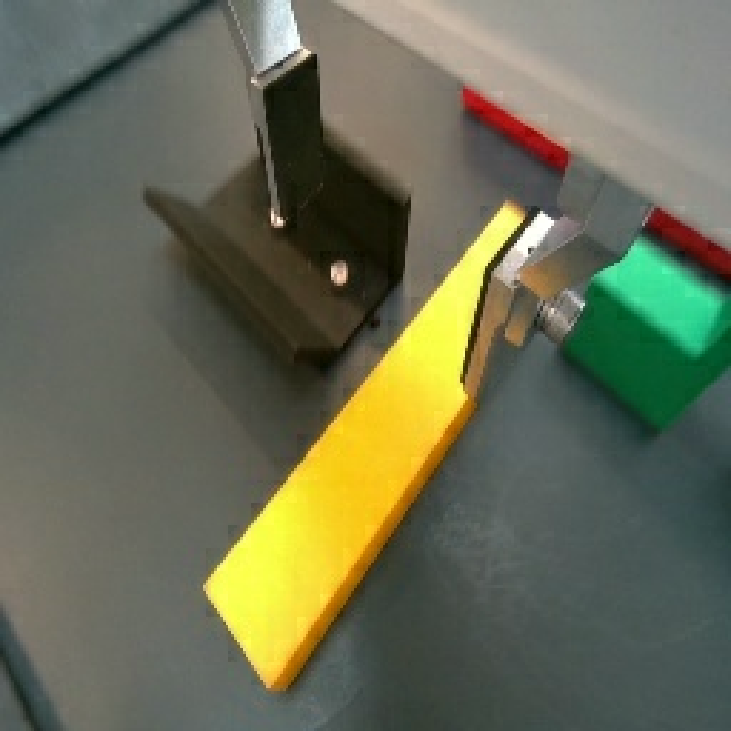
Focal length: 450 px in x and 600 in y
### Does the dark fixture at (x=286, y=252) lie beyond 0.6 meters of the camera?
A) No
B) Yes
A

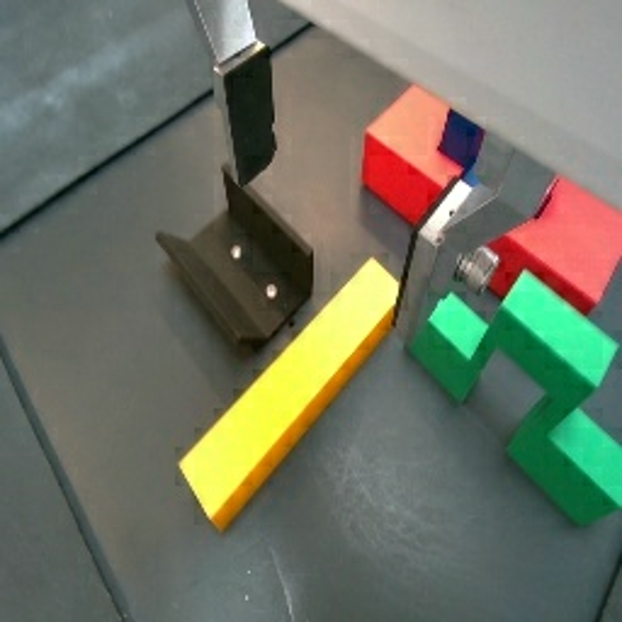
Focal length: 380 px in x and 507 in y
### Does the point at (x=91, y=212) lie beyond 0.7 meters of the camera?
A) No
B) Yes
A

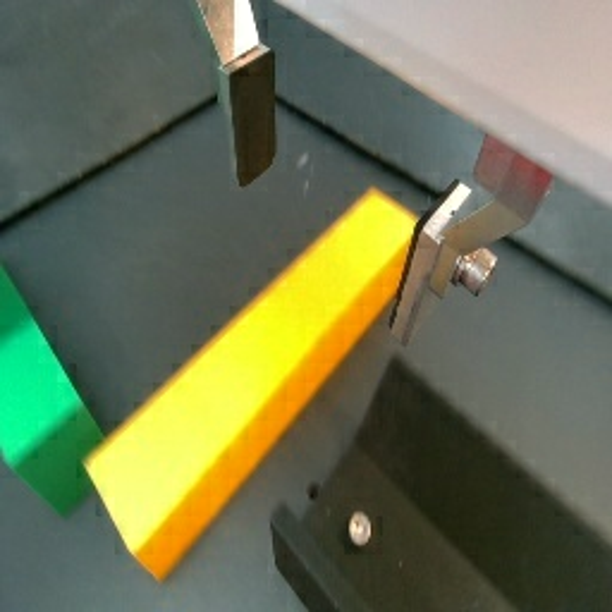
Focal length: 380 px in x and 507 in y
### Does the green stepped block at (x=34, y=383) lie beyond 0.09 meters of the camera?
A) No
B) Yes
B

